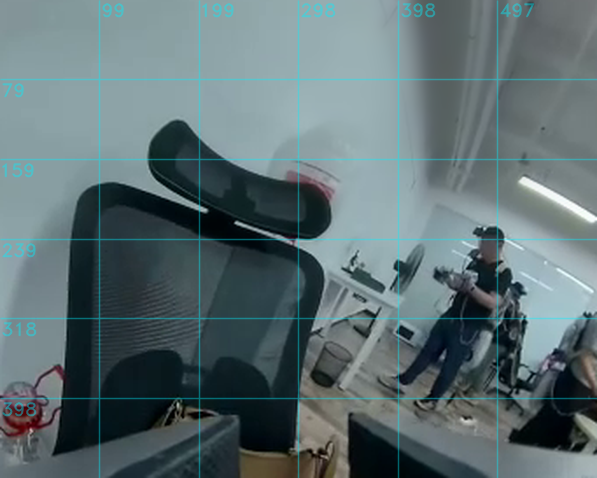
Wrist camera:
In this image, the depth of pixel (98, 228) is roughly 15.7 inches.
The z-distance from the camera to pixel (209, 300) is 18.7 inches.
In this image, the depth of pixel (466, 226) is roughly 161.7 inches.
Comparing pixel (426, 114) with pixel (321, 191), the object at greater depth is pixel (426, 114).
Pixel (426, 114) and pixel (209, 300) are 118.1 inches apart.
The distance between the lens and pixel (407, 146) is 97.5 inches.
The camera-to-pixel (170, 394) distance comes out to 14.3 inches.
